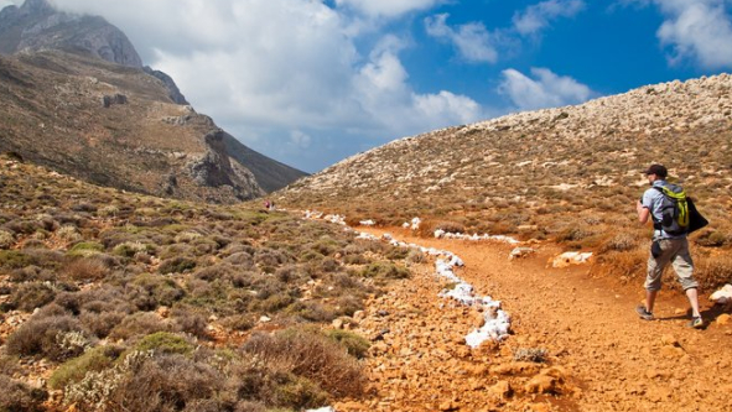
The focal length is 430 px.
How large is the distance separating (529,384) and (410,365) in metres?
1.81

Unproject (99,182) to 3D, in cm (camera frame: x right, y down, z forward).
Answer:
(-3428, -306, 5414)

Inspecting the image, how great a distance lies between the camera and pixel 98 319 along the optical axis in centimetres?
795

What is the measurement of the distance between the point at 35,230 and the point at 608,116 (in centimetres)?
5599

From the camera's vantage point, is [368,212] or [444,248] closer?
[444,248]

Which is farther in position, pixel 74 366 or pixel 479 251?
pixel 479 251

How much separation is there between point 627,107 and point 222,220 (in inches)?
2009

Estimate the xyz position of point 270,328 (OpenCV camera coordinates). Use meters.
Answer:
(-1.94, 2.47, 8.82)

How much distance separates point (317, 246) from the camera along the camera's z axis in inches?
672

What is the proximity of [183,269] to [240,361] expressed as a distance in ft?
25.6

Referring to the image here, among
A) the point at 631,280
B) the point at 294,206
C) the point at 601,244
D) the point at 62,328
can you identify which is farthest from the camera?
the point at 294,206

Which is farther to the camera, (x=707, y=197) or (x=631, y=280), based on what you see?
(x=707, y=197)

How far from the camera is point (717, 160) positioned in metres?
29.7

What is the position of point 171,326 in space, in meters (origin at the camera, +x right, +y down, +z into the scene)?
(-3.62, 2.22, 8.03)

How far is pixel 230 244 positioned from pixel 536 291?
10.9 m

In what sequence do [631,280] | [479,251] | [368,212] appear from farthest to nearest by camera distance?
[368,212] > [479,251] > [631,280]

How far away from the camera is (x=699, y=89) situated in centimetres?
5091

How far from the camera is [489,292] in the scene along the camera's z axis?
11.5 meters

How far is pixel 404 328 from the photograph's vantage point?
884 centimetres

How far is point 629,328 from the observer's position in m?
8.19

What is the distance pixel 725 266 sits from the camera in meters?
8.79

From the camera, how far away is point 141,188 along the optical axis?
6115 centimetres

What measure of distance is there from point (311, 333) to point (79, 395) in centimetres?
337
